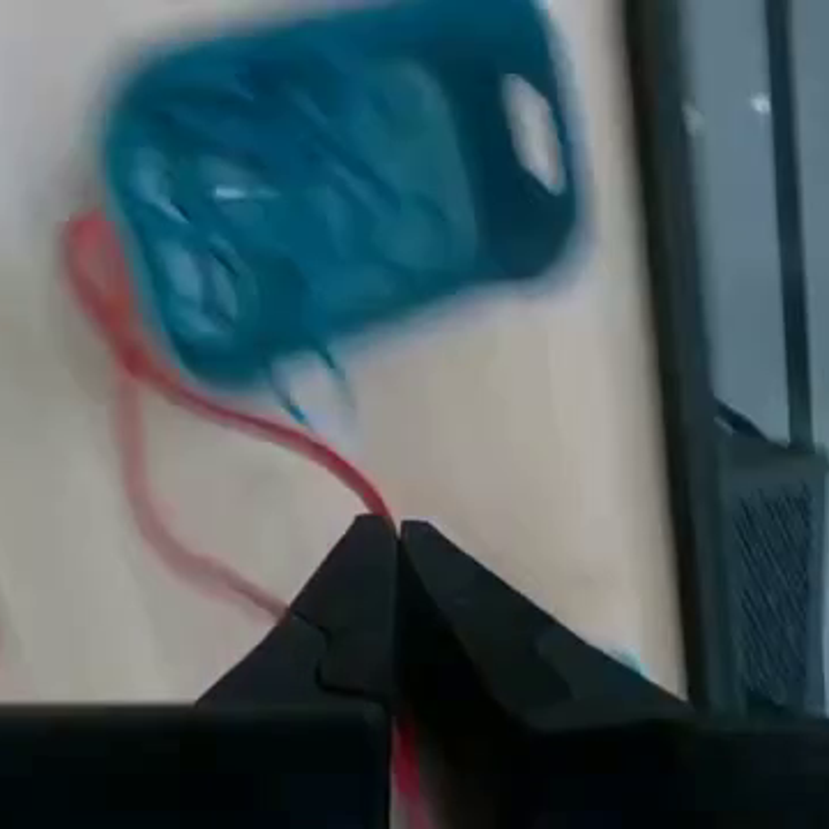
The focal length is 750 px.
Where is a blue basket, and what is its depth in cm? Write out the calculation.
Location: (330, 187)
Edges: (122, 236), (567, 125)
Apparent size = √((567 − 122)² + (236 − 125)²) = 459 px
Physical size ≈ 15.5 cm
Depth = focal length × physical size ÷ apparent size = 750 × 15.5 ÷ 459 = 25.3 cm
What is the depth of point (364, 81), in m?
0.264
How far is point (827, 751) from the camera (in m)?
0.035
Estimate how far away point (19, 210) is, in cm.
24.5
